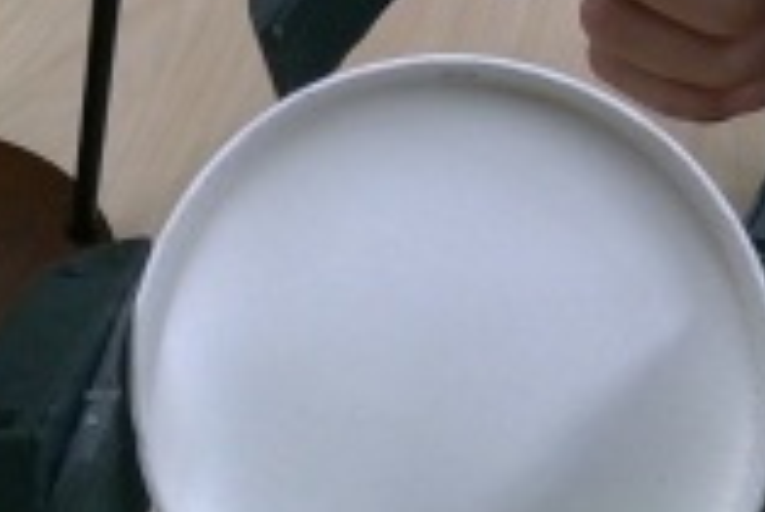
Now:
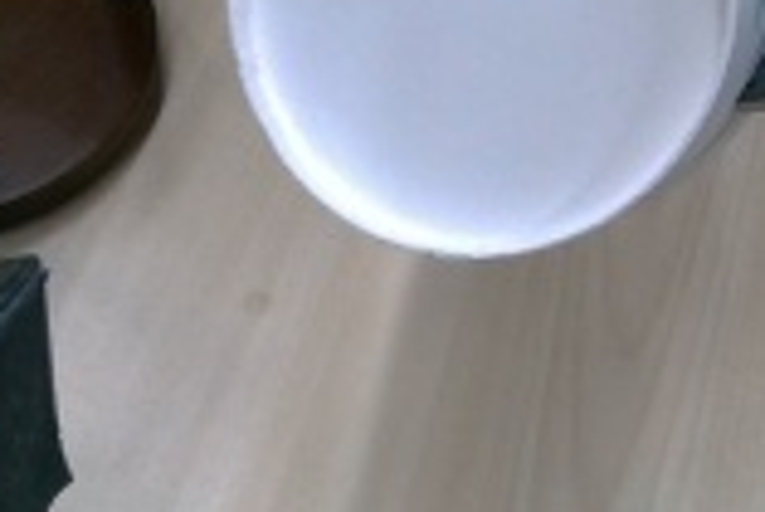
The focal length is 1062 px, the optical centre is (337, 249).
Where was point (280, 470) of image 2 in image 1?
out of view
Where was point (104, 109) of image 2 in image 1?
hidden
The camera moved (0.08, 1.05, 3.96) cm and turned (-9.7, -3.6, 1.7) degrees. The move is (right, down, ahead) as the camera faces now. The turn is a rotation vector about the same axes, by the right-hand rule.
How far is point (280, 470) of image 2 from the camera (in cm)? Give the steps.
In image 1: out of view, so can't triangulate
Depth by eye ≈ 20.9 cm
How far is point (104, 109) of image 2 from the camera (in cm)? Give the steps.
In image 1: hidden, so can't triangulate
Depth by eye ≈ 23.8 cm
